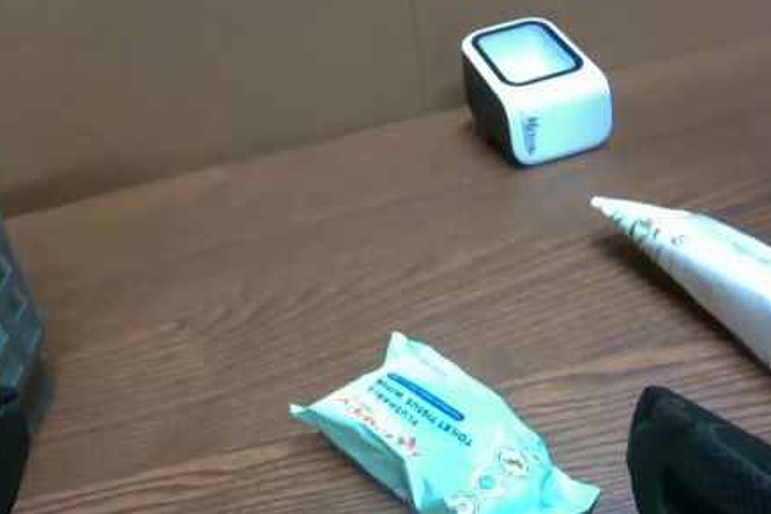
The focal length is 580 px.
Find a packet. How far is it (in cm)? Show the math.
Pixel: (425, 426)
Edges: (405, 498), (494, 394)
Apparent span = √((494 − 405)² + (498 − 394)²) = 137 px
Physical span ≈ 6.1 cm
Depth = focal length × physical span ÷ apparent span = 580 × 6.1 ÷ 137 = 25.8 cm
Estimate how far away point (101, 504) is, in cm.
28.6
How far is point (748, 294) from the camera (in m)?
0.270
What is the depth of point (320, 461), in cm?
28.0
